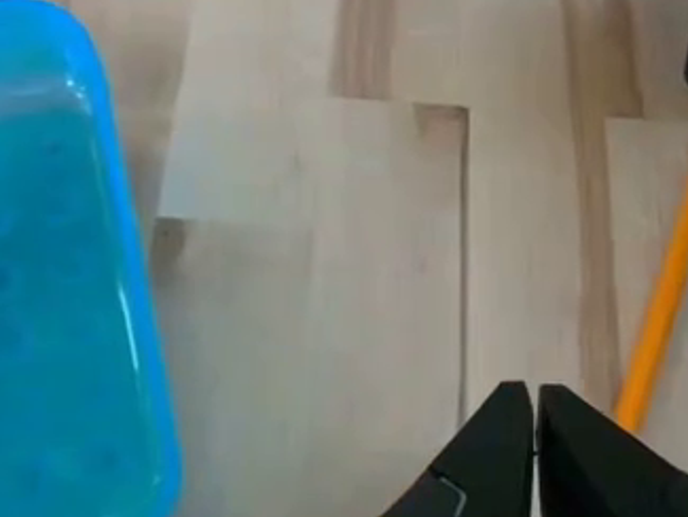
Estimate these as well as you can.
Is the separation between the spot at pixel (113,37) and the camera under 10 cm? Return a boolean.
False

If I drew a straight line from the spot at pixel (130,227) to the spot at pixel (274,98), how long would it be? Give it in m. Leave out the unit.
0.058

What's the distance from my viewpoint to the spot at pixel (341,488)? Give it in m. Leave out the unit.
0.174

